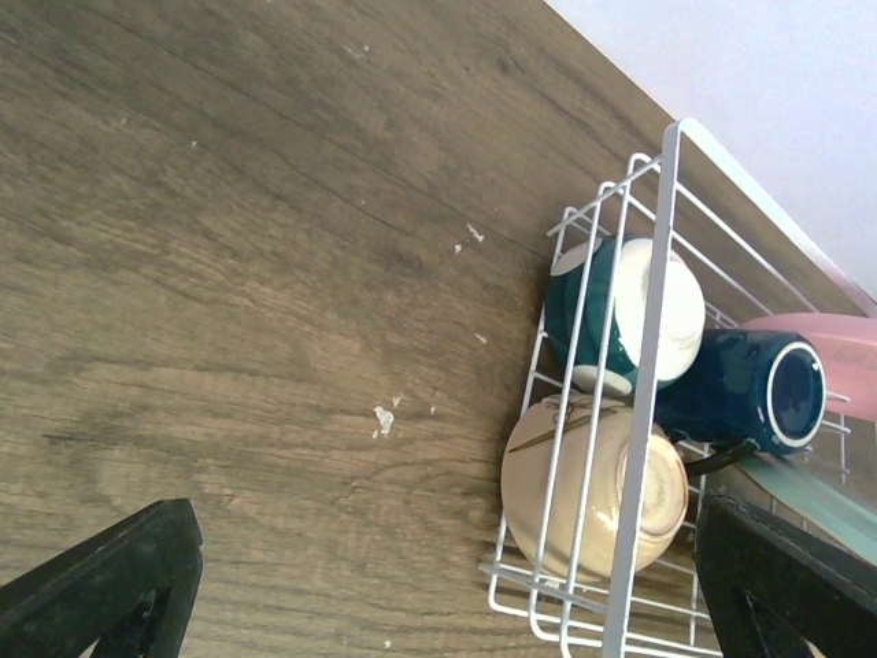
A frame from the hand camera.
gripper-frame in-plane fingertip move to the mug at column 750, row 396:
Right by 19.4 cm, down by 10.8 cm.
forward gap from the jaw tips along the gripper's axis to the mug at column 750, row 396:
21.9 cm.
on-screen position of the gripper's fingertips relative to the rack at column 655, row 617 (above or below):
Above.
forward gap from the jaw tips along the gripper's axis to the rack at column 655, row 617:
19.8 cm.
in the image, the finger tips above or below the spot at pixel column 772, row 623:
Above.
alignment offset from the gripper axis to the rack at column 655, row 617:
Right by 15.6 cm, down by 28.5 cm.
